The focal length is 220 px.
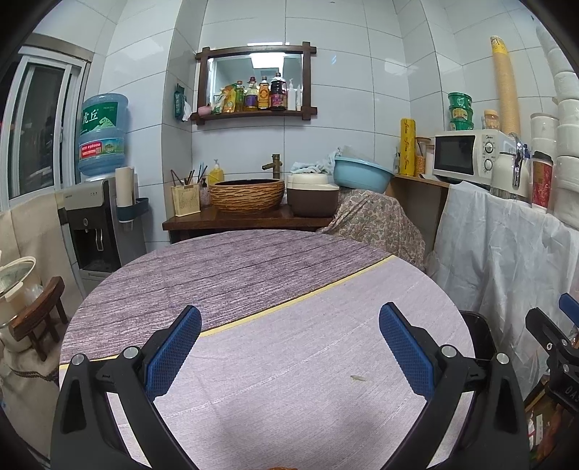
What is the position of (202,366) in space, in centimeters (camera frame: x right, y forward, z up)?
(-11.2, 23.5, -15.8)

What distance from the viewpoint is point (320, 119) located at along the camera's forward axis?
1215 millimetres

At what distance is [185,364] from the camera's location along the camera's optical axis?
0.233 meters

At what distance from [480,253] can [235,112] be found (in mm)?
1356

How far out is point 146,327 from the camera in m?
0.283

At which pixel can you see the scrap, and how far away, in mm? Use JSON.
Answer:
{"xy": [357, 378], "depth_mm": 225}

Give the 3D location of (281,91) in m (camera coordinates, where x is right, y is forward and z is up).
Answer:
(-0.052, 1.049, 0.850)

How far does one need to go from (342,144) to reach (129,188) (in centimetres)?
119.6

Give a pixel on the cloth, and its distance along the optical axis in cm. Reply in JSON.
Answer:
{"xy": [289, 398], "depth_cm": 20.2}

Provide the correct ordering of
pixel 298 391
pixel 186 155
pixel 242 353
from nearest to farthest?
pixel 298 391 → pixel 242 353 → pixel 186 155

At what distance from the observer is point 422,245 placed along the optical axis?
3.448 feet

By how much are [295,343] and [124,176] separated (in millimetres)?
883

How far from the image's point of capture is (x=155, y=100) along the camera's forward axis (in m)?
0.756

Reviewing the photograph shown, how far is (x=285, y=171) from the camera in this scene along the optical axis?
51.78 inches

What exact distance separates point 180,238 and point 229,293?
0.761 metres

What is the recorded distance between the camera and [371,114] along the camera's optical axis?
121.0cm

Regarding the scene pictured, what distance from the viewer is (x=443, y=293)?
38.3 cm

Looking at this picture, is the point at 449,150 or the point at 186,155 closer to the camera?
the point at 449,150

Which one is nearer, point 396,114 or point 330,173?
point 330,173
